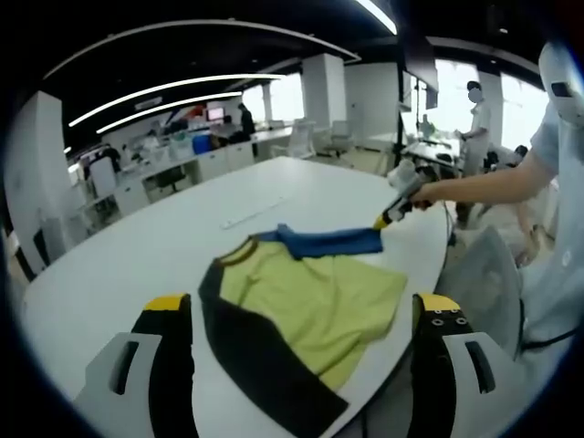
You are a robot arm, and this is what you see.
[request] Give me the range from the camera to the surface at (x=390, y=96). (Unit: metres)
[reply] Roughly 3.767 m from the viewpoint.
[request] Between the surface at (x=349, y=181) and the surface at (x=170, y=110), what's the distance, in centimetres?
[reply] It's about 732.5 cm.
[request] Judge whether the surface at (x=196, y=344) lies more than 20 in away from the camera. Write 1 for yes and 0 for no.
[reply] 0
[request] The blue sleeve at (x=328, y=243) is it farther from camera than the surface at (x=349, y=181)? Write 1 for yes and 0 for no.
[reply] 0
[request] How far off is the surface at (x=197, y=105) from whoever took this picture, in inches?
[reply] Somewhere near 221.6 in.
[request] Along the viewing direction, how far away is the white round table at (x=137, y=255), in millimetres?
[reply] It's 466 mm away.
